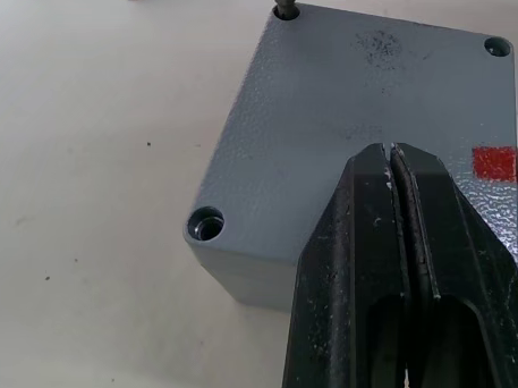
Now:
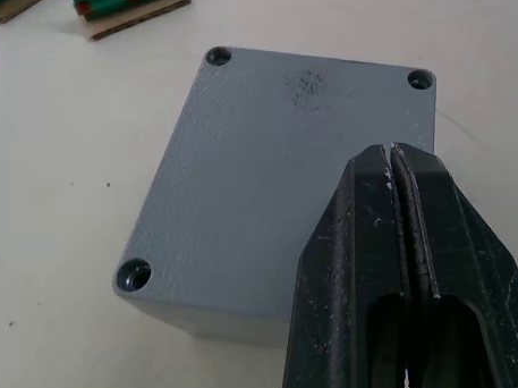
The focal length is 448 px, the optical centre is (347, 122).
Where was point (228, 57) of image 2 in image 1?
[297, 13]
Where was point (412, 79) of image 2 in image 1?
[488, 47]
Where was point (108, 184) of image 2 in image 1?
[148, 143]
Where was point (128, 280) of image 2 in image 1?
[197, 230]
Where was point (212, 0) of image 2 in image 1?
out of view
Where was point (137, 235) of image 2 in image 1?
[205, 186]
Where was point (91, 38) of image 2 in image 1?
out of view
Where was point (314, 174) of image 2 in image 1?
[392, 135]
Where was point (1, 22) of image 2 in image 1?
out of view
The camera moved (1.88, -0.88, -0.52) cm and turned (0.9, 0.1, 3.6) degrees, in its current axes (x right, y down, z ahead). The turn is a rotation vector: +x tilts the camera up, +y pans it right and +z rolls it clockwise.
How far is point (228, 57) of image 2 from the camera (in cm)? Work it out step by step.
In image 1: (297, 13)
Lens distortion: small
With the camera's turn undone = (297, 13) rotated by (-0.9, -0.1, -3.6) degrees = (290, 24)
Disparity in x = 290 - 228 = 62 px
Pixels from centre = 290 - 347 = -57 px
Depth = (focal length * move right - pixels from centre * move ahead) / disparity = (448 * 1.88 - (-57) * (-0.52)) / 62 = (842.24 - 29.64) / 62 = 812.6 / 62 = 13.1 cm
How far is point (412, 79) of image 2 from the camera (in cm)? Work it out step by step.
In image 1: (488, 47)
Lens distortion: small
With the camera's turn undone = (488, 47) rotated by (-0.9, -0.1, -3.6) degrees = (482, 46)
Disparity in x = 482 - 412 = 70 px
Pixels from centre = 482 - 347 = 135 px
Depth = (focal length * move right - pixels from centre * move ahead) / disparity = (448 * 1.88 - 135 * (-0.52)) / 70 = (842.24 - (-70.2)) / 70 = 912.44 / 70 = 13.0 cm
